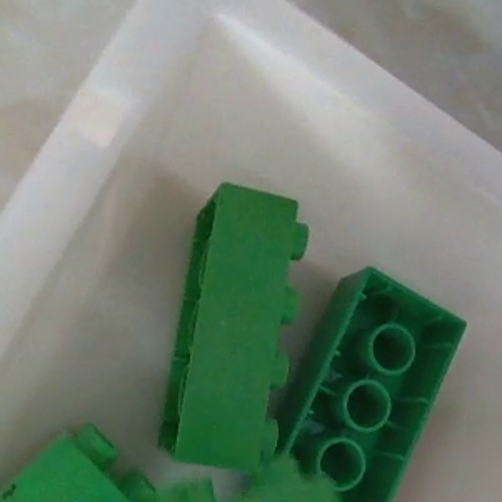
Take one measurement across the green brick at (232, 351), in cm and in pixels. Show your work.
Actual size ~ 6.2 cm
Edge pixels: (213, 464), (259, 193)
Size in the image = sqrt((259 - 213)**2 + (464 - 193)**2) = 275 px
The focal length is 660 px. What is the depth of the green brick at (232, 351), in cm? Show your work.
Depth = focal length * actual size / size in the image = 660 * 6.2 / 275 = 14.9 cm
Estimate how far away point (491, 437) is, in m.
0.151
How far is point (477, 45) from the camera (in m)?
0.210
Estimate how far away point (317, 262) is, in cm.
18.2
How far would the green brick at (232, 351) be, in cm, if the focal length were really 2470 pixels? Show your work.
Depth = focal length * actual size / size in the image = 2470 * 6.2 / 275 = 55.7 cm
